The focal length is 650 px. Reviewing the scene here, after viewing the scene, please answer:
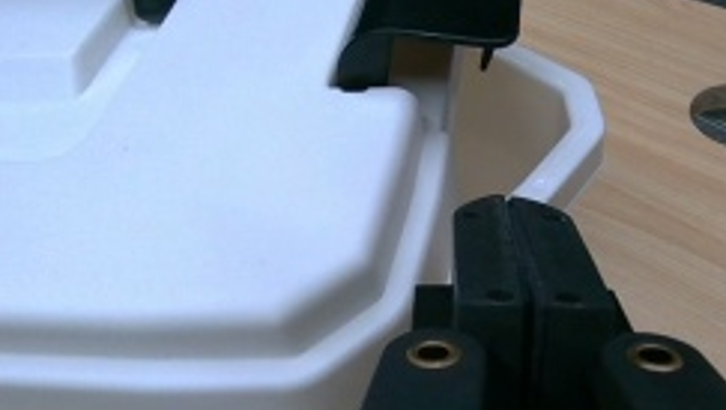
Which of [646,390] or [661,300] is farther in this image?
[661,300]

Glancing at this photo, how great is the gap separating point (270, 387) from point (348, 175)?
39 millimetres

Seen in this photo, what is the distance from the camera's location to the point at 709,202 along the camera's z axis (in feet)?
0.910

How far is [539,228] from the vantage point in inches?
3.72

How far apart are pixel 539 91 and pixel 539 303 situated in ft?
0.323

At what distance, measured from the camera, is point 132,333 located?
105mm

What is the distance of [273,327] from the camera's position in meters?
0.099

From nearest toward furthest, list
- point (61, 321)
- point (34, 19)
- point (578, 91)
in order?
point (61, 321) → point (578, 91) → point (34, 19)

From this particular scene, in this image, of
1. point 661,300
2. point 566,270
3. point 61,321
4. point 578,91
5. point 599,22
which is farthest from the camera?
point 599,22

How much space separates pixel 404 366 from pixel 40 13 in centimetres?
14.8

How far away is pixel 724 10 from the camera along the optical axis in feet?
1.191

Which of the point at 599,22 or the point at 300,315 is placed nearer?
the point at 300,315

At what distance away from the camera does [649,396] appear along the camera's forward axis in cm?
6.2

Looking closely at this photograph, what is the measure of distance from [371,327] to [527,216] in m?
0.031

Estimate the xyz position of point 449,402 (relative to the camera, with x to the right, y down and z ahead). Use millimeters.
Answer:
(9, 20, 64)

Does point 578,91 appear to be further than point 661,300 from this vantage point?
No

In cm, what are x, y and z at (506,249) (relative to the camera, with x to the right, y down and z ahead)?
(2.0, 0.6, 9.0)

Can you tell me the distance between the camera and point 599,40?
367mm

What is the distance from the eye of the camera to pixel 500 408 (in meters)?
0.077

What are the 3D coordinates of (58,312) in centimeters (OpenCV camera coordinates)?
(-4.7, 1.7, 10.8)

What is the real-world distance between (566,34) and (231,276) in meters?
0.325

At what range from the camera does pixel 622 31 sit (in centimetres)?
36.9

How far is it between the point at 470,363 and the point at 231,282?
0.047 meters
